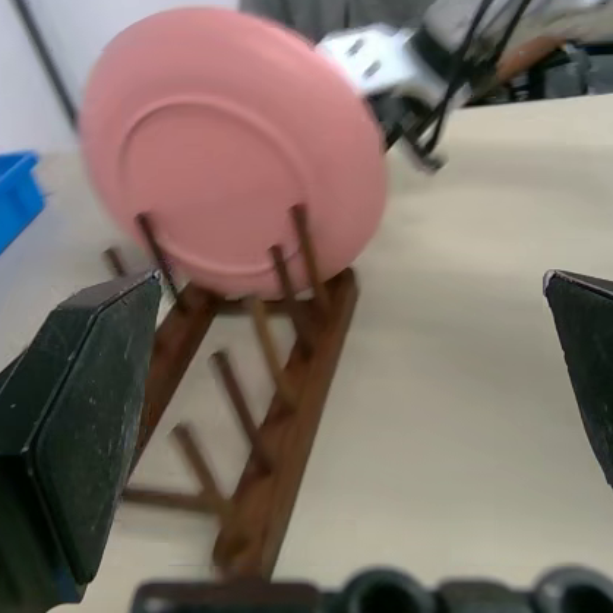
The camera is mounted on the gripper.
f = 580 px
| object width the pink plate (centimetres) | 18.0 |
